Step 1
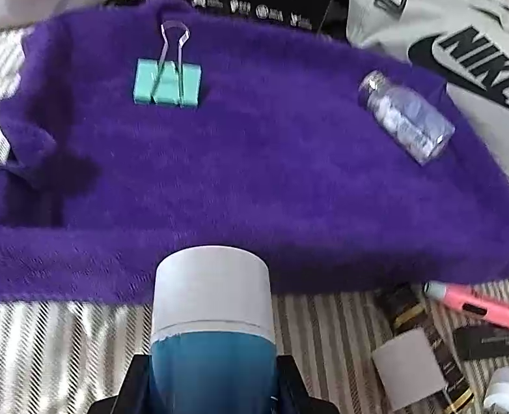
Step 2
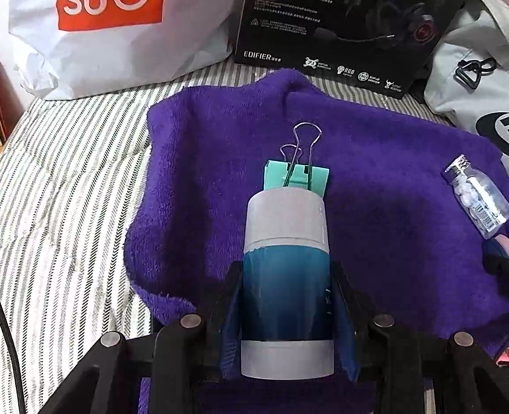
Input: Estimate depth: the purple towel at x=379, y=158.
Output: Looks like 21.5cm.
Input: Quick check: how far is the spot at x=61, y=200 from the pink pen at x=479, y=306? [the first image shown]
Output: Best guess: 23.9cm.
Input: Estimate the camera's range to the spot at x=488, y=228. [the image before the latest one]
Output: About 26.7cm from the camera.
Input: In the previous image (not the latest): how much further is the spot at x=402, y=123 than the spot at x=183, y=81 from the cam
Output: It's 4.3cm farther away.
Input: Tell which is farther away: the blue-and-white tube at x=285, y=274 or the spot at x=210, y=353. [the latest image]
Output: The more distant is the blue-and-white tube at x=285, y=274.
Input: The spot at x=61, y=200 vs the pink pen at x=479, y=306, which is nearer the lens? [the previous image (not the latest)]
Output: That's the spot at x=61, y=200.
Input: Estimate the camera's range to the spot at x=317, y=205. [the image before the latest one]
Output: The spot at x=317, y=205 sits about 22.9cm away.
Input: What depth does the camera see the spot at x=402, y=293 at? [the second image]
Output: It's about 15.9cm away.
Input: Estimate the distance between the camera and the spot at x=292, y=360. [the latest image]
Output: Roughly 7.8cm from the viewpoint.
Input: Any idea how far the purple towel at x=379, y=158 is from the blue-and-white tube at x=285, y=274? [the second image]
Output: Somewhere around 17.0cm.
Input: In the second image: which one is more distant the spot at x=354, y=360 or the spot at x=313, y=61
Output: I'd go with the spot at x=313, y=61.
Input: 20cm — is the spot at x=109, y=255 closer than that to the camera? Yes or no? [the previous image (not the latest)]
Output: Yes
